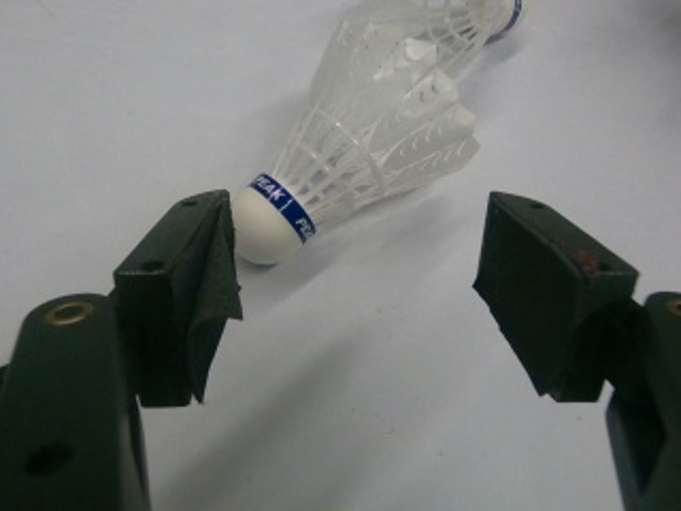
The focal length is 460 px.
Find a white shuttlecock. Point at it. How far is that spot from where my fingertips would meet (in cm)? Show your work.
Where the fingertips would meet: pixel (357, 236), depth ≈ 10.8 cm
White shuttlecock: pixel (381, 137), depth ≈ 13.9 cm
Forward = object depth - fingertip depth = 13.9 - 10.8 = 3.1 cm
Right of the fingertips ≈ 0.9 cm
Down from the fingertips ≈ -3.1 cm
Distance = sqrt(forward^2 + right^2 + down^2) = sqrt(3.1^2 + 0.9^2 + (-3.1)^2) = 4.5 cm
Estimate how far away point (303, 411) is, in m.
0.14
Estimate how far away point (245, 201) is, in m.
0.14
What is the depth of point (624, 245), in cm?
19.0
